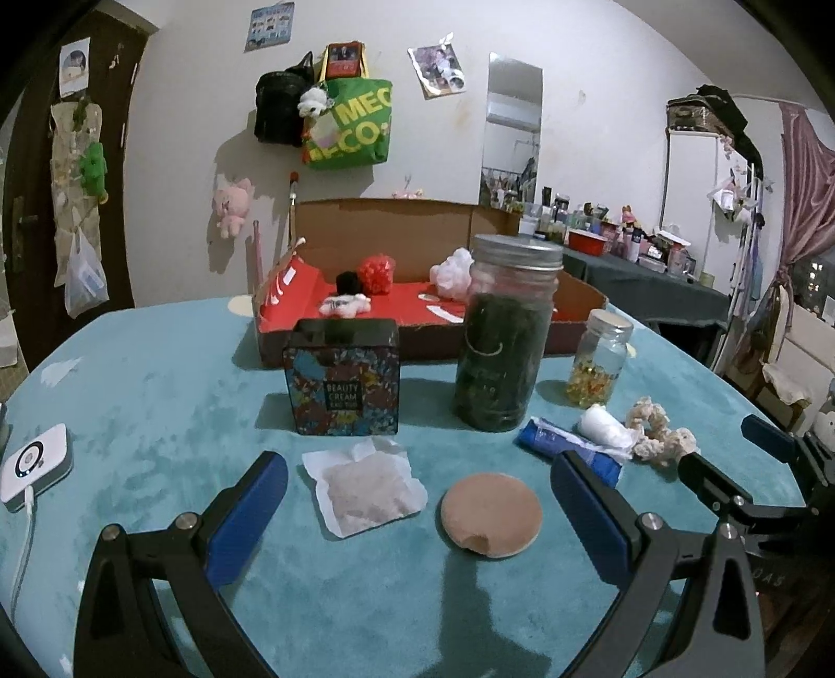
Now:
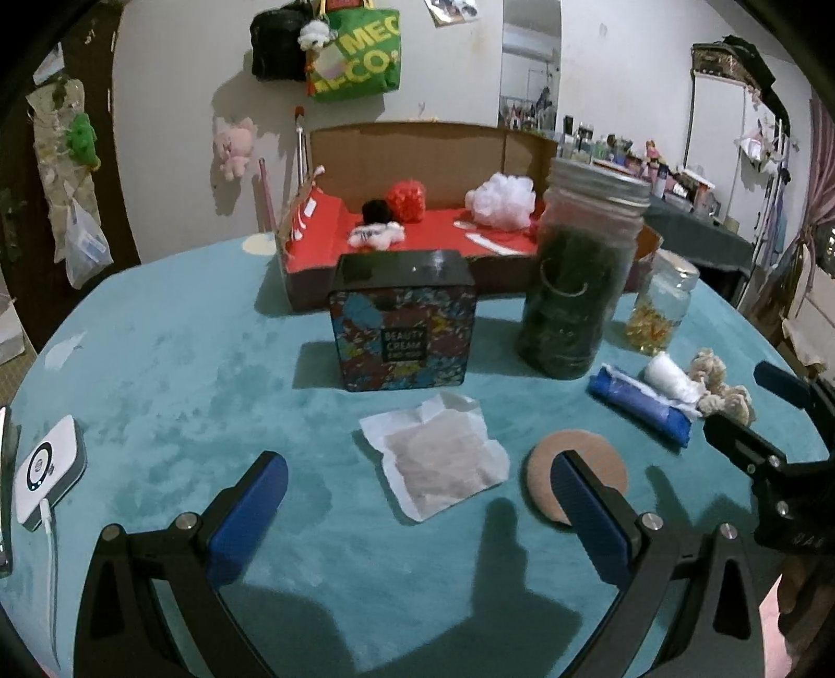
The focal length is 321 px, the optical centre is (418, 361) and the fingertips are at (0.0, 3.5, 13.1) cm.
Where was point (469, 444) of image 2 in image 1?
[389, 479]
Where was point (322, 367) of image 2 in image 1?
[281, 414]
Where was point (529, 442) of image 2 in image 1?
[450, 482]
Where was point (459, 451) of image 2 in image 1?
[379, 483]
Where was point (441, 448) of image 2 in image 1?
[364, 480]
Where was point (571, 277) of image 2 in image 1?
[489, 338]
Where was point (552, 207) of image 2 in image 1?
[473, 278]
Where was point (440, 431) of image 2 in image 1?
[366, 467]
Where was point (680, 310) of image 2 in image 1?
[616, 363]
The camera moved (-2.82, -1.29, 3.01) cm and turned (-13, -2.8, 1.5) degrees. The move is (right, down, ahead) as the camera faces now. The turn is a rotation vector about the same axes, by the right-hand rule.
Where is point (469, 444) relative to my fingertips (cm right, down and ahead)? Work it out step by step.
Match in image 1: (389, 479)
Lens distortion: small
Corrected for the turn = (389, 479) rotated by (13, 2.8, -1.5) degrees = (408, 402)
Disparity in x = 408 − 469 = -61 px
Pixels from centre = 408 − 418 = -10 px
Depth = (focal length × move right − pixels from centre × move ahead) ÷ disparity = (321 × (-2.82) − (-10) × 3.01) ÷ (-61) = (-905.22 − (-30.1)) ÷ (-61) = -875.12 ÷ (-61) = 14.3 cm
Right of the camera ≈ 2.4 cm
Down from the camera ≈ 3.8 cm
From the fingertips = (right, down, depth) − fingertips = (2.4, 3.8, 14.3) − (0.0, 3.5, 13.1) = (2.4, 0.3, 1.2) cm
Is that point where the fingertips would close? maybe
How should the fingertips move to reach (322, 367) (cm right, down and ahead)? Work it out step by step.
Match in image 1: (281, 414)
Lens distortion: too large to triangulate
Estimated depth ≈ 19.0 cm
Right of the camera ≈ -5.9 cm
Down from the camera ≈ 0.3 cm
From the fingertips = (right, down, depth) − fingertips = (-5.9, 0.3, 19.0) − (0.0, 3.5, 13.1) = (-5.9, -3.2, 5.9) cm
Is that point where the fingertips would close? no
